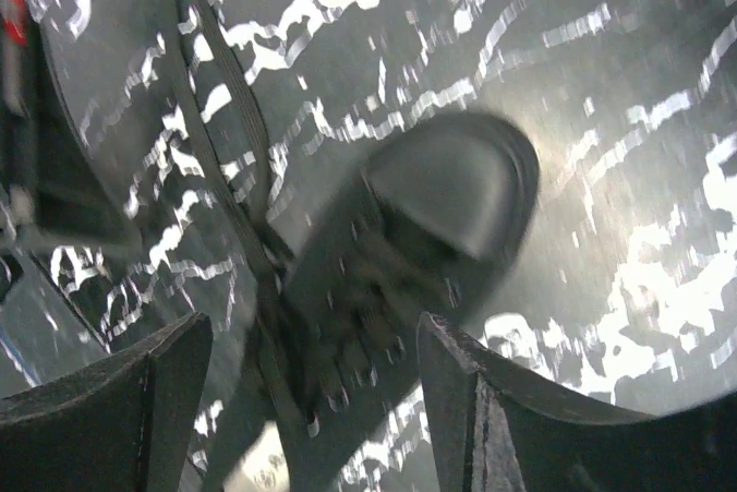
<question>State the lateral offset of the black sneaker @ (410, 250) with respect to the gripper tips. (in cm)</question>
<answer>right 4 cm</answer>
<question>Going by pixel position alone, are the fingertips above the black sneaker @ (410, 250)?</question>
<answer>no</answer>
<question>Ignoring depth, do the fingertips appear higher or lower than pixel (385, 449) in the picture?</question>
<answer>higher</answer>
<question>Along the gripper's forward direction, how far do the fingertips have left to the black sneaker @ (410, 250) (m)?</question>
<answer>0.05 m</answer>
